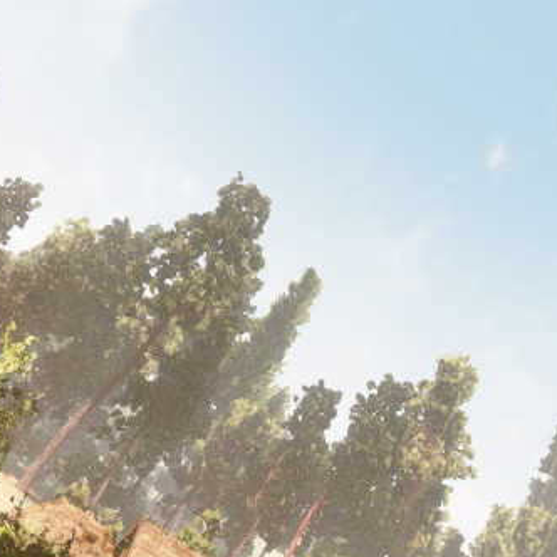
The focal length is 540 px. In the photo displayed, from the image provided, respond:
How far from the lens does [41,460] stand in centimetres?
6794

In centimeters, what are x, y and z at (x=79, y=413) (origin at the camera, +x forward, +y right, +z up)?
(7154, -2647, -1796)

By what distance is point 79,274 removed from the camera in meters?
78.7

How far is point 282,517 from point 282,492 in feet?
11.1

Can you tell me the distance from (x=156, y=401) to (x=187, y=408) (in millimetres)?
6538

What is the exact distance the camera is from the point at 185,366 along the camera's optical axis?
7780 centimetres

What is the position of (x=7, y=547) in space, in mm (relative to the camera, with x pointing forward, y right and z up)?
(31444, -15829, -15714)

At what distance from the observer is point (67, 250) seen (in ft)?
257

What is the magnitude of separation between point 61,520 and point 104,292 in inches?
1865

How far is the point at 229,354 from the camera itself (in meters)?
78.1

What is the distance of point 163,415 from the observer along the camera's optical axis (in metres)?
74.9

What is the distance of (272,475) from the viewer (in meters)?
79.1

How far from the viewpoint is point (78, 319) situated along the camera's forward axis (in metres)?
78.9

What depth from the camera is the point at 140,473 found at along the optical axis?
75223 mm

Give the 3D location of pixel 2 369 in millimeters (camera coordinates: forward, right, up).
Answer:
(40363, -20692, -6856)

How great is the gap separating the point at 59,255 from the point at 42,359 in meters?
17.4
